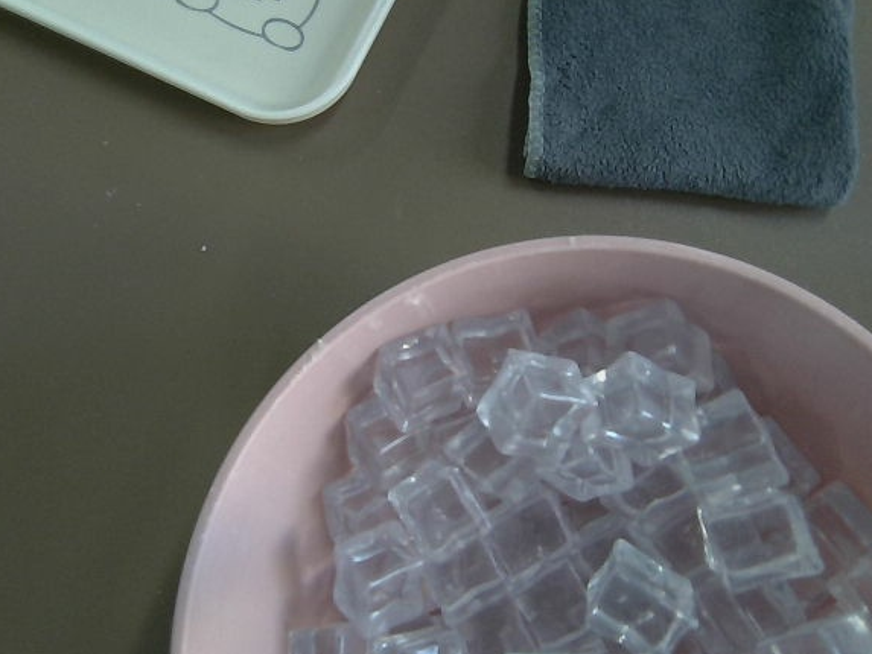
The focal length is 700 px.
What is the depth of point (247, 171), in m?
0.29
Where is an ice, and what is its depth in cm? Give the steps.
Location: (638, 601)
Edges: (616, 641), (666, 568)
Span in the image = √((666 - 616)² + (641 - 568)²) = 88 px
Physical span ≈ 2.5 cm
Distance from the camera = focal length · physical span / span in the image = 700 · 2.5 / 88 = 19.9 cm
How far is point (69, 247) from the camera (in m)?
0.29
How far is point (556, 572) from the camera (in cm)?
20.5
